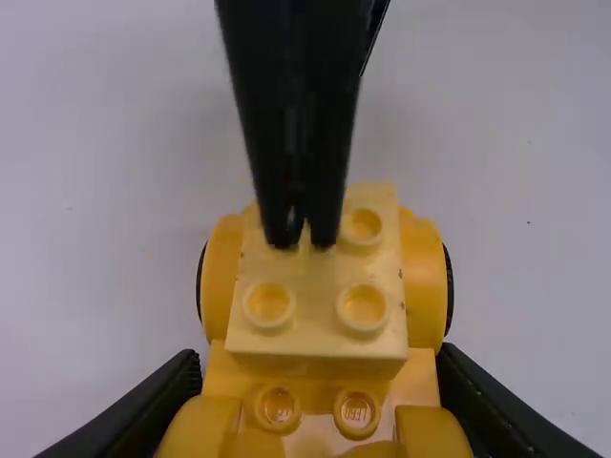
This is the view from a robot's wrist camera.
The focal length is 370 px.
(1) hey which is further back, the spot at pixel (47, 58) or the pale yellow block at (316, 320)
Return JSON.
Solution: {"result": "spot at pixel (47, 58)"}
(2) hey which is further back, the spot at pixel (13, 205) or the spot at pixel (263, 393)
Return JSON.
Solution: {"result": "spot at pixel (13, 205)"}
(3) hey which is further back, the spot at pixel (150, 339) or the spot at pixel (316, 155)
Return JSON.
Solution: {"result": "spot at pixel (150, 339)"}
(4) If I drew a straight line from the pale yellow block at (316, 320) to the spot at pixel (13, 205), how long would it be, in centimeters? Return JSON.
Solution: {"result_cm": 13}
